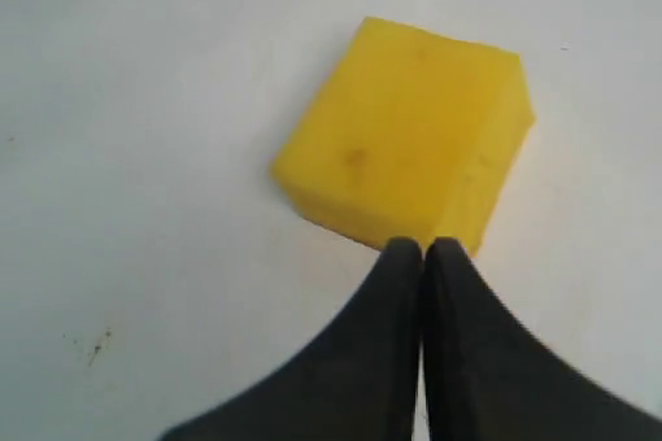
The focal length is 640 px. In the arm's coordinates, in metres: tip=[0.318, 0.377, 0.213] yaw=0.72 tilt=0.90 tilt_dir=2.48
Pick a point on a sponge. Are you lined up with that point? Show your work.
Sponge: pixel (403, 134)
Spot straight below the gripper: (509, 435)
Offset right in the image ≈ -0.042 m
Offset up in the image ≈ 0.138 m
Image right, in the arm's axes = (cos(yaw), sin(yaw)) = (cos(0.72), sin(0.72)) = (0.752, 0.659)
Image up, in the arm's axes = (-sin(yaw), cos(yaw)) = (-0.659, 0.752)
Move = offset right × image right + offset up × image up = -0.042 × (0.752, 0.659) + 0.138 × (-0.659, 0.752) = (-0.123, 0.076) m
Goal = tip + move = (0.318, 0.377) + (-0.123, 0.076) = (0.195, 0.453) m
Distance to move = √((-0.123)² + 0.076²) = 0.145 m
Lined up (within 0.02 m)? 0.145 ≥ 0.02, so no
